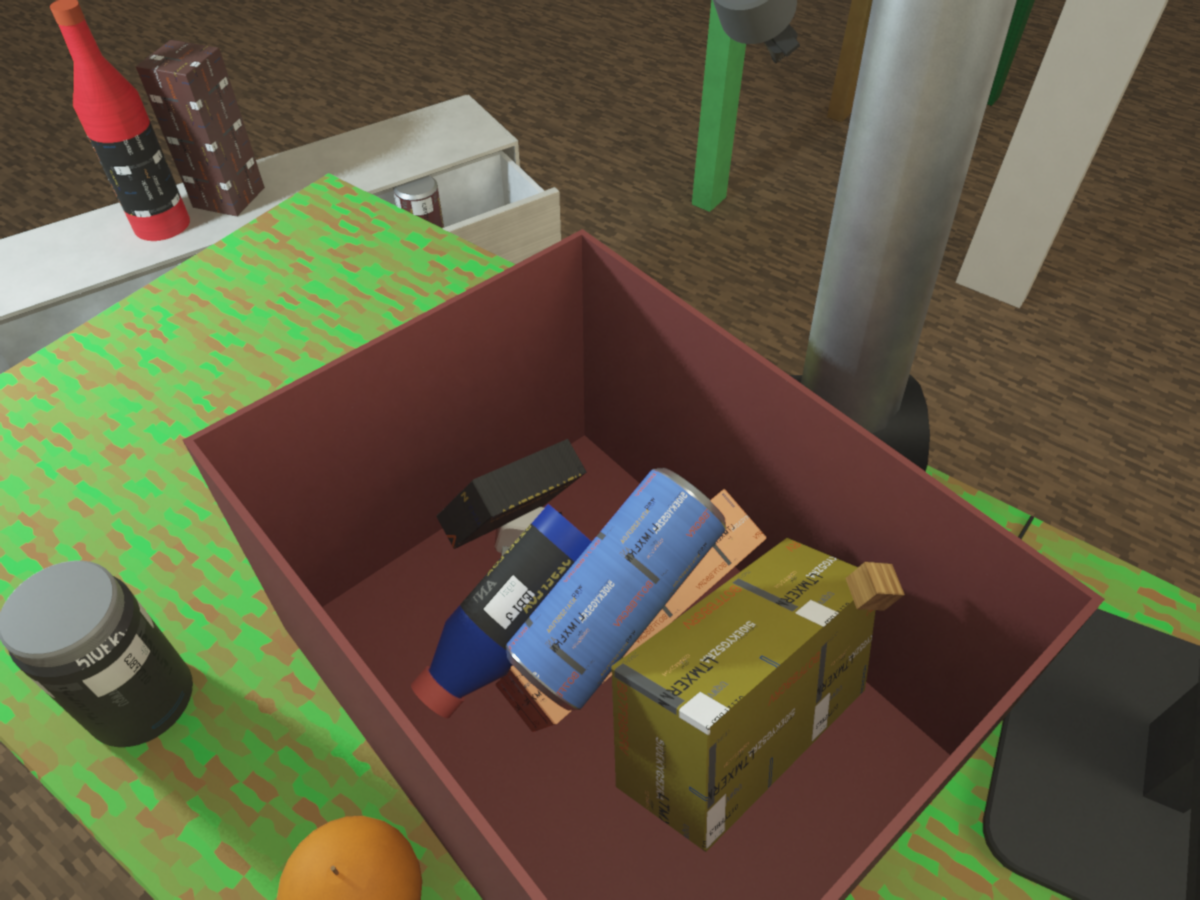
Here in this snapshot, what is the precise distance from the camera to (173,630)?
0.678 metres

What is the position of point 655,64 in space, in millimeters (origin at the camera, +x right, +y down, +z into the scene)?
(181, -1258, 2928)

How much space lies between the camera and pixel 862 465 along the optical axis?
20.84 inches

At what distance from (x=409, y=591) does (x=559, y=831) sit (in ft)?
0.711

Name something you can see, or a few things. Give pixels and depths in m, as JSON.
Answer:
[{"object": "box", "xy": [510, 493], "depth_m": 0.598}, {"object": "cube", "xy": [874, 586], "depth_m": 0.500}]

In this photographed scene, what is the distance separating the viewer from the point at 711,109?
86.53 inches

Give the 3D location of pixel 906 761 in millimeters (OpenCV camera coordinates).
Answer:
(209, 213, 613)

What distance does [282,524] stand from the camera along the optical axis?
1.977 ft

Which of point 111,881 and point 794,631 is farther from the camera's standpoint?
point 111,881

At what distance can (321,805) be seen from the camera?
23.45 inches

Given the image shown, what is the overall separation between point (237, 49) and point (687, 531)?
122.84 inches

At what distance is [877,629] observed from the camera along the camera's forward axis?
60.5cm

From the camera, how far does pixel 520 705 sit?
1.859 feet

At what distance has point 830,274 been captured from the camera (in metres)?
0.565

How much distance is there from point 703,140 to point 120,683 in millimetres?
2025

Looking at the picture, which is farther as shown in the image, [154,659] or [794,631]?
[154,659]

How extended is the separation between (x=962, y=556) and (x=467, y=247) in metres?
0.651
